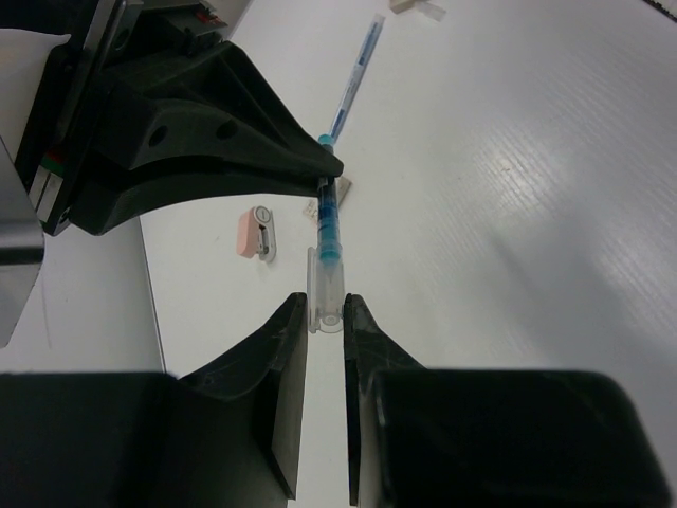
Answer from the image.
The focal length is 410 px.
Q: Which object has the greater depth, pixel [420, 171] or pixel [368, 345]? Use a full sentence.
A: Measured from the camera, the farther of pixel [420, 171] and pixel [368, 345] is pixel [420, 171].
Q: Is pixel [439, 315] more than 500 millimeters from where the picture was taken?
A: Nope
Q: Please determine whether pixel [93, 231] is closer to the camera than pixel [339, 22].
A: Yep
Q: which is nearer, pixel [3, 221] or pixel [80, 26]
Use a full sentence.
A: Looking at pixel [3, 221] and pixel [80, 26], the camera sits closer to pixel [3, 221].
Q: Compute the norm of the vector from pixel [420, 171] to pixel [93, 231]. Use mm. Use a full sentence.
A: Taking depth into account, pixel [420, 171] and pixel [93, 231] are 283 millimeters apart.
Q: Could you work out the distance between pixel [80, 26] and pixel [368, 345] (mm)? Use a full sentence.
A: The estimated distance from pixel [368, 345] to pixel [80, 26] is 109 millimeters.
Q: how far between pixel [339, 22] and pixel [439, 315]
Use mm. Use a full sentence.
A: Pixel [339, 22] and pixel [439, 315] are 347 millimeters apart.
